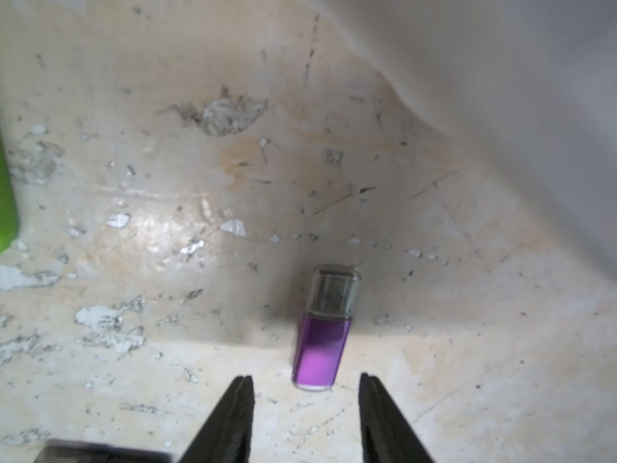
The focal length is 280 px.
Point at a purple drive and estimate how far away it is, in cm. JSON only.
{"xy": [329, 313], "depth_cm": 9.7}
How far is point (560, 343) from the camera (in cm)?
12.2
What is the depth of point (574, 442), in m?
0.153
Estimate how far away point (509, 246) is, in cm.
10.1
